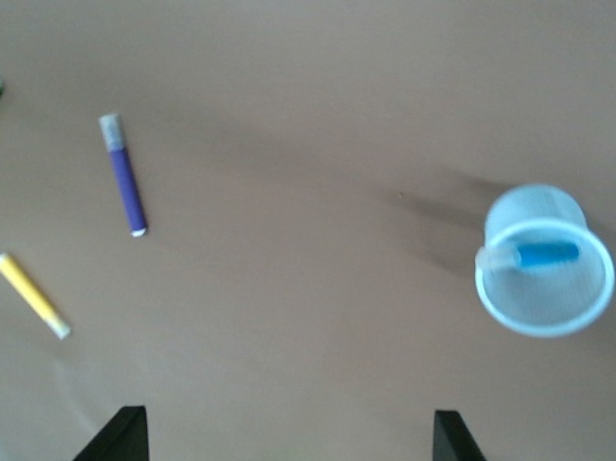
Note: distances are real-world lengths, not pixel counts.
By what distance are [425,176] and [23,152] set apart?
1.513 ft

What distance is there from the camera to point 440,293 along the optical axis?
46.6cm

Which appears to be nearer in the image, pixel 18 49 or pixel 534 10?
pixel 534 10

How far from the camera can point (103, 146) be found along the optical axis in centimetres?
53.4

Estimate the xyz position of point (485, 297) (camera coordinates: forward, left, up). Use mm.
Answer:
(348, -130, -49)

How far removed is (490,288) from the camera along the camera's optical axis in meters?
0.369

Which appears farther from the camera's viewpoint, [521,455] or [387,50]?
[521,455]

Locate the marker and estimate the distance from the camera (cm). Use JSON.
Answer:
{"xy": [546, 254], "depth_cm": 36.8}

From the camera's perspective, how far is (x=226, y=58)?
45.2cm

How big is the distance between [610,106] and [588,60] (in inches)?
1.51

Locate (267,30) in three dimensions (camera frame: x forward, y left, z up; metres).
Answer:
(0.429, 0.035, 0.174)

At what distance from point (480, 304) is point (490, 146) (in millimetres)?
152

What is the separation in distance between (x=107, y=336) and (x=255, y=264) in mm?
264

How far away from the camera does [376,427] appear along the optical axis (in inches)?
21.82

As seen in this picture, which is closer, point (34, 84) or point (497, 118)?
point (497, 118)

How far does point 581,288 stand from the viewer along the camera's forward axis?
36.3 cm

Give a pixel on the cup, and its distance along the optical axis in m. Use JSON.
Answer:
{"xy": [546, 305], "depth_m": 0.374}

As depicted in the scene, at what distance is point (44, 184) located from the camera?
0.584m

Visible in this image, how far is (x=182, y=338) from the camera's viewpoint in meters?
0.603
